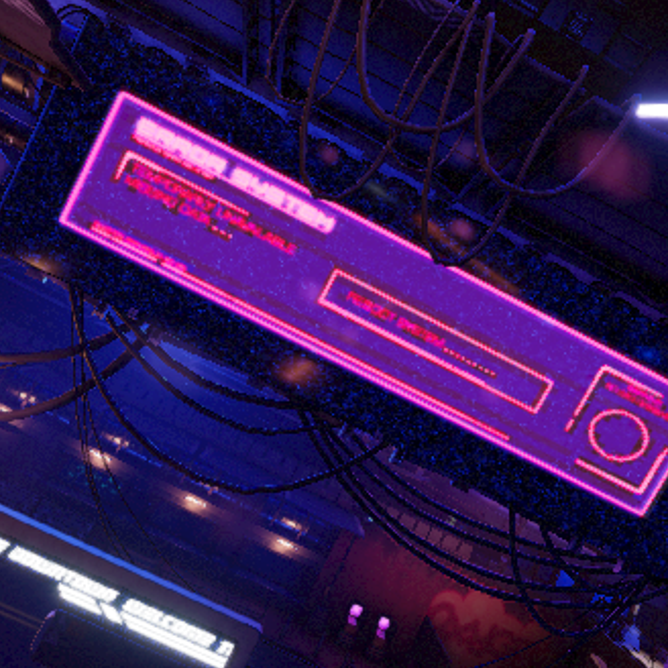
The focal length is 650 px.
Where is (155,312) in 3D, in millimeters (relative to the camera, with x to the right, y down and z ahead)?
(-3147, -463, 12157)

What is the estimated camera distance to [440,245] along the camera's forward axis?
1147 cm

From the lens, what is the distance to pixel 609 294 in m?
12.0

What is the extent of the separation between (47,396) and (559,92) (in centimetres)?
3217

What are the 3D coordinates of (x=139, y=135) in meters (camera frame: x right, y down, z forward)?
(-3.33, -3.50, 11.36)

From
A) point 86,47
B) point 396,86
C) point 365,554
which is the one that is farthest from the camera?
point 365,554

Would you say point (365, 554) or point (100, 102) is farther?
point (365, 554)

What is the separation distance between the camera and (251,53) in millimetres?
10855

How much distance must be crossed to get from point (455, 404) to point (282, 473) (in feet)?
77.9

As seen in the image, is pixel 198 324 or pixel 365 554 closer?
pixel 198 324

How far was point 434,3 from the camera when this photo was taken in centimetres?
699

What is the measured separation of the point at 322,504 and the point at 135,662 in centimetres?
2211

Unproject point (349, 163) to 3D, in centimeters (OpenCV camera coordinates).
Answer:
(29, -303, 1122)

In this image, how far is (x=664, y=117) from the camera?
38.2m

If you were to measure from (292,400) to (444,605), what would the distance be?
2587 cm

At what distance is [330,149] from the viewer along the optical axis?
1118 cm

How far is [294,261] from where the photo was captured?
11734 millimetres

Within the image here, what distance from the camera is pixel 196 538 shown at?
3528cm

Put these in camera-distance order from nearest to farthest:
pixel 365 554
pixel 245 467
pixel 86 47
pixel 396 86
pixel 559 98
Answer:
pixel 559 98
pixel 396 86
pixel 86 47
pixel 245 467
pixel 365 554

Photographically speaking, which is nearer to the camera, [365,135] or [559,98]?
[559,98]

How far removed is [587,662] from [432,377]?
95.4ft

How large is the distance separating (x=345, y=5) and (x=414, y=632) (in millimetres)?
33384

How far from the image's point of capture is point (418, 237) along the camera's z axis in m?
11.5
